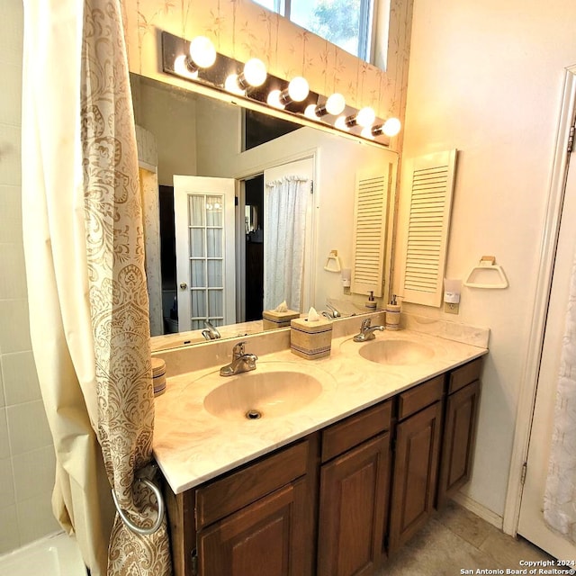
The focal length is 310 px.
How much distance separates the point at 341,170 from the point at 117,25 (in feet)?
3.97

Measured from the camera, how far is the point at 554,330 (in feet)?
4.37

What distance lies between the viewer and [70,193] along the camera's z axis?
688 mm

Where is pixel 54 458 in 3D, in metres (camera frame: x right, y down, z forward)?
(-0.86, 0.63, 1.16)

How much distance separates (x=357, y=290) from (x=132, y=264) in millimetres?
1359

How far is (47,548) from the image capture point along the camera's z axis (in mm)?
1163

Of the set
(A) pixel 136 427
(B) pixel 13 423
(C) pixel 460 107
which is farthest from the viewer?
(C) pixel 460 107

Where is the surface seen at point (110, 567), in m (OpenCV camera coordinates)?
(-0.48, 0.75, 0.84)

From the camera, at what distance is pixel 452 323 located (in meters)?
1.66

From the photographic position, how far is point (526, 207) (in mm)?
1381

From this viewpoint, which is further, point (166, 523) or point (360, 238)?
point (360, 238)

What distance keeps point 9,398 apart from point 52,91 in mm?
995

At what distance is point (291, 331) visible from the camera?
1448 millimetres

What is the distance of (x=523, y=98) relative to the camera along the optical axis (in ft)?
4.50

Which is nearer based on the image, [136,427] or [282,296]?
[136,427]

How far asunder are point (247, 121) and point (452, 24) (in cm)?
120

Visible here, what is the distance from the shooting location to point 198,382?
112 centimetres

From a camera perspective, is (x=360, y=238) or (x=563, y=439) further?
(x=360, y=238)

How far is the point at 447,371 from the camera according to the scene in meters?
1.35

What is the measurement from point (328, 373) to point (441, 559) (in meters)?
1.03

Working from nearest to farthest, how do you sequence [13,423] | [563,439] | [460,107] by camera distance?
[13,423]
[563,439]
[460,107]

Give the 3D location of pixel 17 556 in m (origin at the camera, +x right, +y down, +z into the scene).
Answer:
(-0.98, 0.97, 1.13)

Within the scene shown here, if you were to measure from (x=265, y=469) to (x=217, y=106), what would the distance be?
4.13 ft
